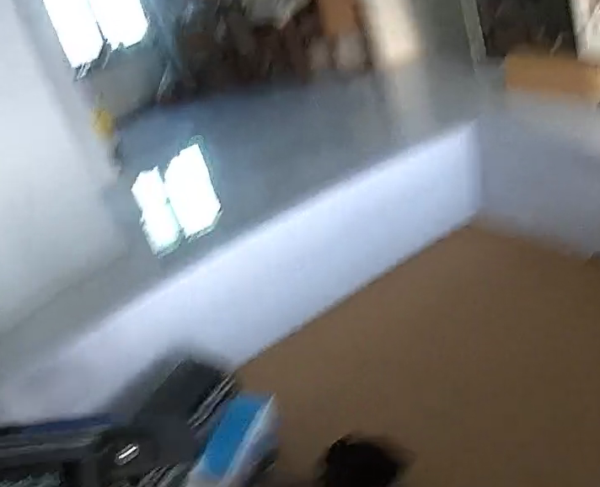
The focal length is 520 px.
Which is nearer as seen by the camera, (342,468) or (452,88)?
(342,468)

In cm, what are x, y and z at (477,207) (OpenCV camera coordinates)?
(17.3, -4.2, 49.4)

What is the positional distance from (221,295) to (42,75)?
1.852m

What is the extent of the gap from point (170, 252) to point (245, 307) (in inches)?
68.21

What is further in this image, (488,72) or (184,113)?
(184,113)

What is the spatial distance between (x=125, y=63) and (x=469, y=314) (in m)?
4.627

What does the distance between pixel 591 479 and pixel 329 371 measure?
0.621ft

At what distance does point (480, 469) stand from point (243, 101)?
4.230 meters

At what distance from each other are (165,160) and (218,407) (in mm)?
3039

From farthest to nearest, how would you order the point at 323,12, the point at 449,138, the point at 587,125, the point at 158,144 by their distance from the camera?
the point at 323,12
the point at 158,144
the point at 587,125
the point at 449,138

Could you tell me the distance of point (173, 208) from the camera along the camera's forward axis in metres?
2.441

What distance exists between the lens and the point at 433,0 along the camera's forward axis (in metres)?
3.652

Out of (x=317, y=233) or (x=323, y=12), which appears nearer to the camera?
(x=317, y=233)

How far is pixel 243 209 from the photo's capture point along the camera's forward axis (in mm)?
2174

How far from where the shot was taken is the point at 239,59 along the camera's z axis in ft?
14.717

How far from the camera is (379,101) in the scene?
323.2 cm

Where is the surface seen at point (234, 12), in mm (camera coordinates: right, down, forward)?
(-554, -2150, 4394)

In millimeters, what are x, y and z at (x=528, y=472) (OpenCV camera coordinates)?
(123, 114, 235)

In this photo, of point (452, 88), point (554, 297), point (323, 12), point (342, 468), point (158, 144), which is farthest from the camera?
point (323, 12)

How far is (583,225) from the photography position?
0.402 m

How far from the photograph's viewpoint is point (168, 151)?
3.352 metres

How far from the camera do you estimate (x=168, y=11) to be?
442.0 cm

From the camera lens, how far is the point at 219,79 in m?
4.646
